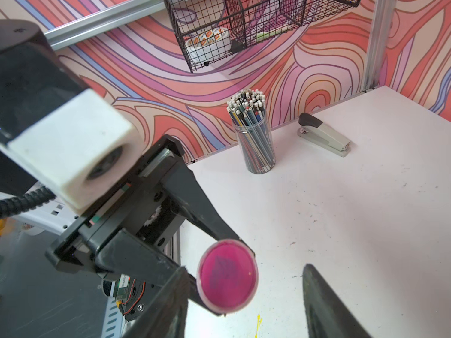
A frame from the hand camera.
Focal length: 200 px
Q: What is the fingertip distance to the pencil cup (inches)? Roughly is fine.
A: 15 in
Q: The lid at <227, 273> — depth (inches)? Roughly is fine.
A: 4 in
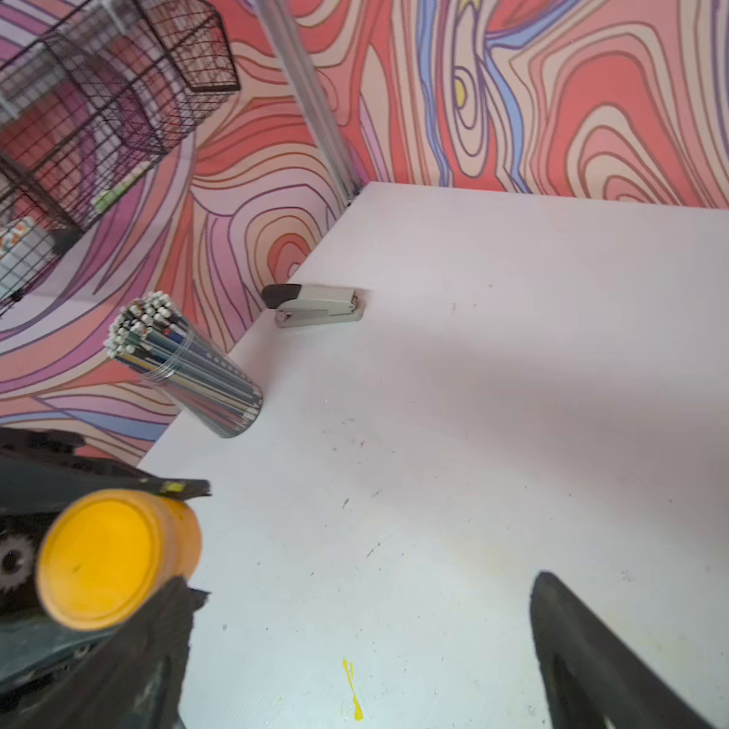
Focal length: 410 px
Q: What is the fingertip distance to the yellow-lidded round paint jar (inches)? Roughly is fine.
A: 3 in
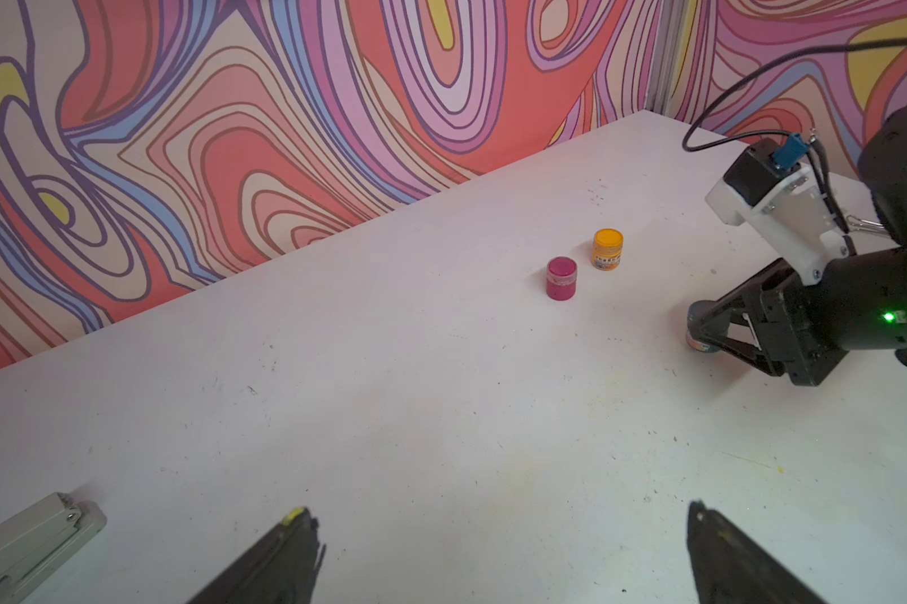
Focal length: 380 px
Q: What is the fingertip distance to the yellow lid at <608, 237> (inches)? Roughly is fine.
A: 15 in
